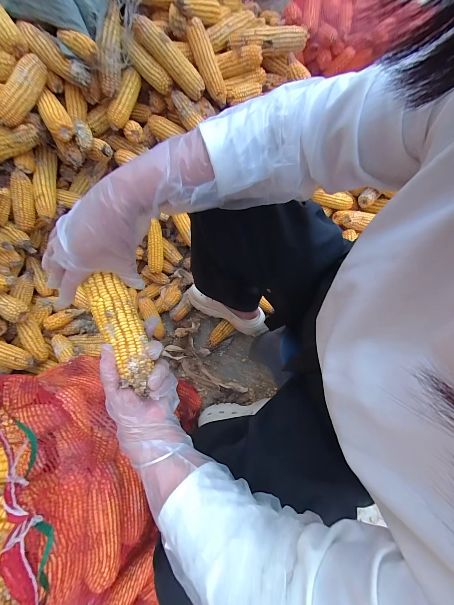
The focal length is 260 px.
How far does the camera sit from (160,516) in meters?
0.265

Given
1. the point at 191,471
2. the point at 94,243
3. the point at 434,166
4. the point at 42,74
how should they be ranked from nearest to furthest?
the point at 434,166
the point at 191,471
the point at 94,243
the point at 42,74

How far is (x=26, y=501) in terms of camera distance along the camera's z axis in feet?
0.978

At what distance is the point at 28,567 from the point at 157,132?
0.919 meters

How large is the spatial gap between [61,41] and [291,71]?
1.865 ft

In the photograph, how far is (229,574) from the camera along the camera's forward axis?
0.707 feet

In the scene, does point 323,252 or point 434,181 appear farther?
point 323,252

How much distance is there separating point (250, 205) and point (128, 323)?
0.757ft

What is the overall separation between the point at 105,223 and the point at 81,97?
607 millimetres

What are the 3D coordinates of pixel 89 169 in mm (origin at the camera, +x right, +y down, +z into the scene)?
(-401, -387, 749)

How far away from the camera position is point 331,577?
18.3 cm

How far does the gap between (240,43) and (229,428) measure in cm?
101.3

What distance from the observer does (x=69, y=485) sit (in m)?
0.340

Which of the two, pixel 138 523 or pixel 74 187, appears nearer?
pixel 138 523

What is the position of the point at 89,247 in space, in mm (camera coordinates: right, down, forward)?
(-167, -66, 311)

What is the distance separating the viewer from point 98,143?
2.139 feet

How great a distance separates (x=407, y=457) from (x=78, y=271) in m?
0.376

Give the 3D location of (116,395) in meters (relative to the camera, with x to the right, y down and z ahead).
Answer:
(-0.133, 0.112, 0.310)

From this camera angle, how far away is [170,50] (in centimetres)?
64.2

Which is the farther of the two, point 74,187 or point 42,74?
point 74,187

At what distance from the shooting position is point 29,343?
0.682 meters

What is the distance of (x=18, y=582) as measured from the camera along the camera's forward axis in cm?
26.6

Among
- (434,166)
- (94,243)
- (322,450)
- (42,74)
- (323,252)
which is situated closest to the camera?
(434,166)
